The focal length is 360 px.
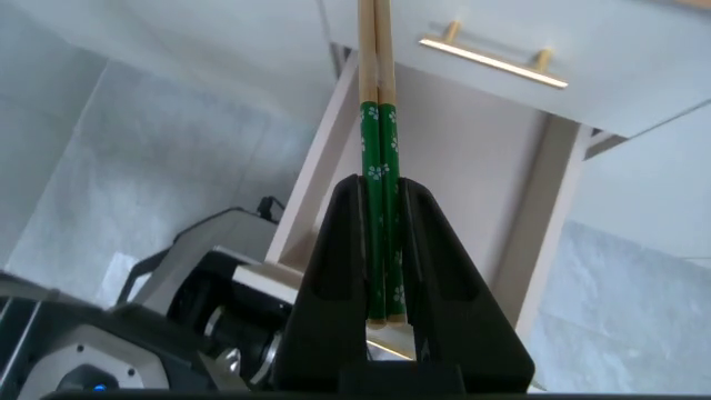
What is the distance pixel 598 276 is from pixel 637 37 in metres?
0.81

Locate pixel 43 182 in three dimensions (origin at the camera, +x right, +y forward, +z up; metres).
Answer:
(-0.941, 1.093, 0.049)

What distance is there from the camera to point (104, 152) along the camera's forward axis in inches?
44.08

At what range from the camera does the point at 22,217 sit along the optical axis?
1073 millimetres

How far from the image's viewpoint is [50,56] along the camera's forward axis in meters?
0.98

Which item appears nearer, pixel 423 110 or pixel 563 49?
pixel 563 49

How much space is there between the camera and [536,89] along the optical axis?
1.482ft

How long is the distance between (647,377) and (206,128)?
1.39 metres

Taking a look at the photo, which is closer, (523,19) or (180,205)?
(523,19)

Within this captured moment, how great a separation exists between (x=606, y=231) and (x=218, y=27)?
1.01 meters

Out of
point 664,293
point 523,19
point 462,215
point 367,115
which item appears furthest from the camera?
point 664,293

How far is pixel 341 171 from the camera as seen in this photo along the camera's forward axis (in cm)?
64.2

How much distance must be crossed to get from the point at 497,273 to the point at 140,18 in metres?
0.78

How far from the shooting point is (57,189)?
111.5cm

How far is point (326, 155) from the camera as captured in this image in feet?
1.79

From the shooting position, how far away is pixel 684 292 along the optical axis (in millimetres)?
918

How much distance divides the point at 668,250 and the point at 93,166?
5.324 ft

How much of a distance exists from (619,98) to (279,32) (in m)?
0.45

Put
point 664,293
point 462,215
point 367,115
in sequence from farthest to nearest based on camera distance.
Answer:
point 664,293, point 462,215, point 367,115

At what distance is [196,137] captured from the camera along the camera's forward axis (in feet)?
3.65

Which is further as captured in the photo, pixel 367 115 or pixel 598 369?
pixel 598 369

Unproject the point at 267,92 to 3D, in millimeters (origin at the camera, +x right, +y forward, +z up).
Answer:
(-197, 825, 241)

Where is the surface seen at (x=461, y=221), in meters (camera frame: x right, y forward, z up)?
(0.187, 0.631, -0.040)
